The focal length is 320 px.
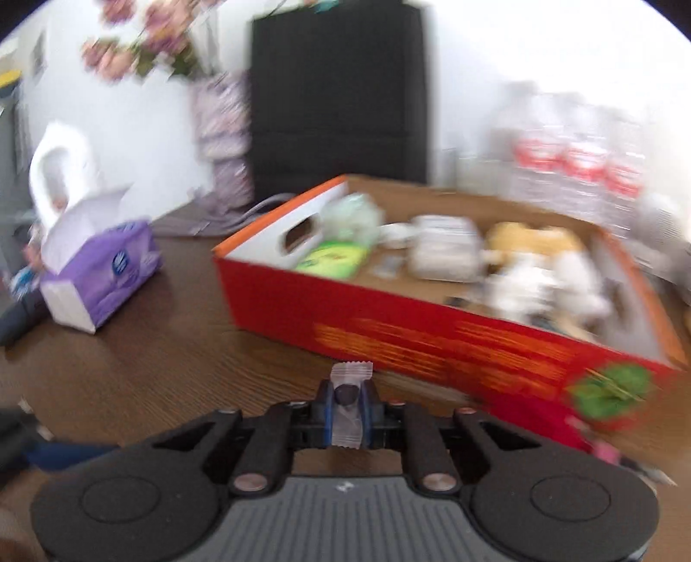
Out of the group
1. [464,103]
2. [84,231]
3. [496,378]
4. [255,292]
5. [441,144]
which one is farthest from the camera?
[441,144]

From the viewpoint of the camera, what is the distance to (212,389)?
0.208 meters

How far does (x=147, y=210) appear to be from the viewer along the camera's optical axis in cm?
75.9

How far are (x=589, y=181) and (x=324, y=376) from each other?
0.390m

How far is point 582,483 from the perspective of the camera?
0.151ft

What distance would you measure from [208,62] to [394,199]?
379 millimetres

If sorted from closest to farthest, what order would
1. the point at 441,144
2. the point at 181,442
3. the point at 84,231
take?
1. the point at 181,442
2. the point at 84,231
3. the point at 441,144

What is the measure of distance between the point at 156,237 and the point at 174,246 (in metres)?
0.074

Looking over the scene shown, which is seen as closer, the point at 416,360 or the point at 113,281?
the point at 416,360

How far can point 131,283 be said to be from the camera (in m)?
0.301

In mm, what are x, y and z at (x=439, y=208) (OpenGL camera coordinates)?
(106, 119, -349)

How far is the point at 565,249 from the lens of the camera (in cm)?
25.6

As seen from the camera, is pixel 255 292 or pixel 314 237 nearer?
pixel 255 292

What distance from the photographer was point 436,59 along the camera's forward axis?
1.098ft

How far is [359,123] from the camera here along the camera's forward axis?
0.343 meters

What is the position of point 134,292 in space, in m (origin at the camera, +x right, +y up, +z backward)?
(-0.245, 0.021, -0.308)

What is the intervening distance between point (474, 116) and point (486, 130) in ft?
0.083

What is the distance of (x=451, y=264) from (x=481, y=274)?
3.6cm

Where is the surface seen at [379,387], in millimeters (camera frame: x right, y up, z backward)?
(21, -50, -206)

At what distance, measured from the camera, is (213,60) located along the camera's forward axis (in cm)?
35.3

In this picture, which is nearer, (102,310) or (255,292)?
(255,292)

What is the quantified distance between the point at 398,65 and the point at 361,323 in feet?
0.968

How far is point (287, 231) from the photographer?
0.977 feet
